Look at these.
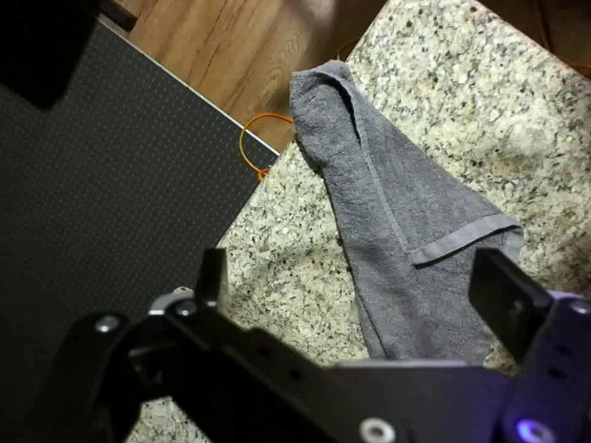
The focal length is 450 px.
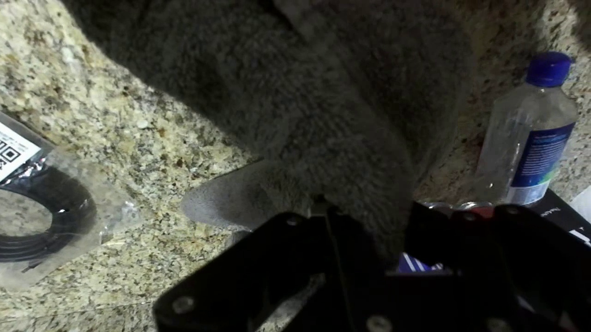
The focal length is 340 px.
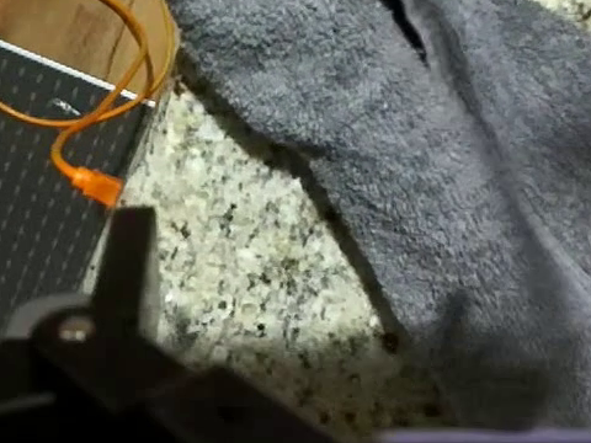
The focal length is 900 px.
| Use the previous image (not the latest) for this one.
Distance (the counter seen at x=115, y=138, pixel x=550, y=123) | 0.40 m. |
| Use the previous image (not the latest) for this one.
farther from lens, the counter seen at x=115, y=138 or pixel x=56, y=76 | The counter seen at x=115, y=138. |
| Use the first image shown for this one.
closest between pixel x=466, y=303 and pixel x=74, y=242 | Pixel x=466, y=303. |
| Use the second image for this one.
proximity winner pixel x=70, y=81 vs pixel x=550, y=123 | Pixel x=70, y=81. |
